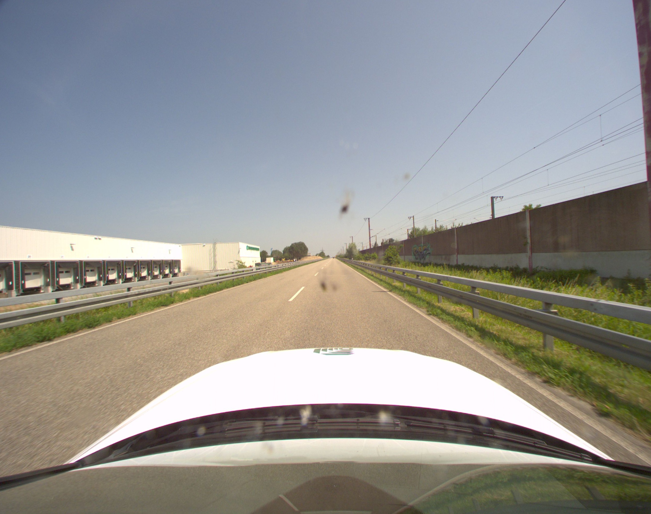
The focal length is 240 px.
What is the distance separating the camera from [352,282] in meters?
14.5

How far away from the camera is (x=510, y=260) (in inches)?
553

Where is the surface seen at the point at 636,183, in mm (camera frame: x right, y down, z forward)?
(10203, -2374, 8103)

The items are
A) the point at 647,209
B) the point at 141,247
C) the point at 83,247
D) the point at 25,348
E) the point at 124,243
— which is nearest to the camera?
the point at 25,348

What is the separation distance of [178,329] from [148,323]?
124 cm

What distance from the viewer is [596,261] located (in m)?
9.48

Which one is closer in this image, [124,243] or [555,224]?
[555,224]

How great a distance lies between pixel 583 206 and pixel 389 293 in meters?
8.61

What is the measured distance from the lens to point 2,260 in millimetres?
29000

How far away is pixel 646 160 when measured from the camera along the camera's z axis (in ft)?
25.5

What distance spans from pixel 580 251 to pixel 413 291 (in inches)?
273

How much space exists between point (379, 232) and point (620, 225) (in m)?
59.2

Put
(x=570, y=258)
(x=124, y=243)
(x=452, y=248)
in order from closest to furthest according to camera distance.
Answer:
(x=570, y=258) < (x=452, y=248) < (x=124, y=243)

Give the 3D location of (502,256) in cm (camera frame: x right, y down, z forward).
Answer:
(1041, 4, 1474)

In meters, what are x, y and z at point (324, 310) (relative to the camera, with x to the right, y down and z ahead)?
(-0.17, 1.55, 7.04)

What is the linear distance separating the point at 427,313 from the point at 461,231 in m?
15.6

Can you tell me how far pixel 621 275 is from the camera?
864 centimetres

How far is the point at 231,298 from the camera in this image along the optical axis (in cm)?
971

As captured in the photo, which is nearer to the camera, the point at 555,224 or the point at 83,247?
the point at 555,224

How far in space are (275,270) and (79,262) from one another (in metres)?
34.2

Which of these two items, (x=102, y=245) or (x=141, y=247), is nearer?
(x=102, y=245)

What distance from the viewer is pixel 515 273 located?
42.4 ft

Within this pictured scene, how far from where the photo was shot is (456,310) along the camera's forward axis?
6.85 m
